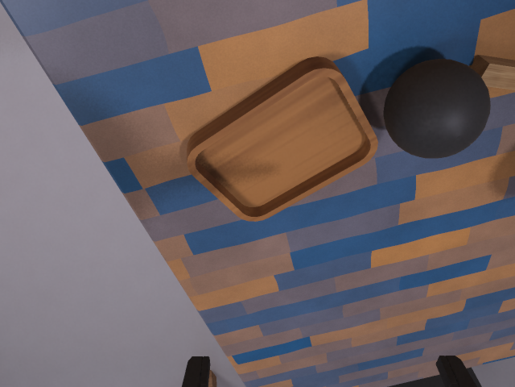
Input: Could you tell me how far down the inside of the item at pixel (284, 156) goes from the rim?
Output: 0.8 cm
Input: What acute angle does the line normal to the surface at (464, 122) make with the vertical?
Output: 18°
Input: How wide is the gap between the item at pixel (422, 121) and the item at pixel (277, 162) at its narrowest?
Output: 0.7 cm
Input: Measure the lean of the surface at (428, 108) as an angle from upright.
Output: 40°
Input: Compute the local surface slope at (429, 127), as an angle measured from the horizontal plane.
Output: 36°
